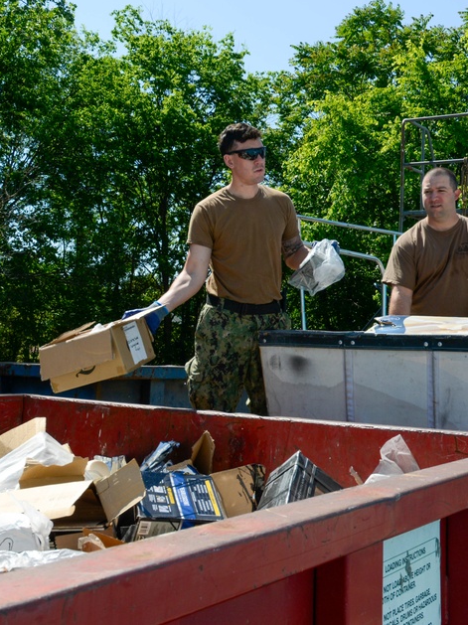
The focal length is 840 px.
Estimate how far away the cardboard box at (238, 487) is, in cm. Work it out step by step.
Edge pixels: (213, 484), (265, 471)
Real size ~ 15.7 cm
Size in the image = sqrt((265 - 213)**2 + (484 - 471)**2) = 54 px
Distance from the camera = focal length * real size / size in the image = 840 * 15.7 / 54 = 244.2 cm
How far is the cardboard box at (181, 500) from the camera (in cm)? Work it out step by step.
Edge pixels: (138, 505), (225, 514)
Real size ~ 24.1 cm
Size in the image = sqrt((225 - 138)**2 + (514 - 505)**2) = 87 px
Distance from the camera = focal length * real size / size in the image = 840 * 24.1 / 87 = 232.7 cm
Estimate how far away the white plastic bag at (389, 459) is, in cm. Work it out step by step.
Edge pixels: (363, 483), (419, 467)
Real size ~ 16.5 cm
Size in the image = sqrt((419 - 363)**2 + (483 - 467)**2) = 58 px
Distance from the camera = focal length * real size / size in the image = 840 * 16.5 / 58 = 239.0 cm
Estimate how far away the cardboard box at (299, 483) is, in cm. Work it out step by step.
Edge pixels: (256, 508), (341, 486)
Real size ~ 24.0 cm
Size in the image = sqrt((341 - 256)**2 + (508 - 486)**2) = 88 px
Distance from the camera = focal length * real size / size in the image = 840 * 24.0 / 88 = 229.1 cm
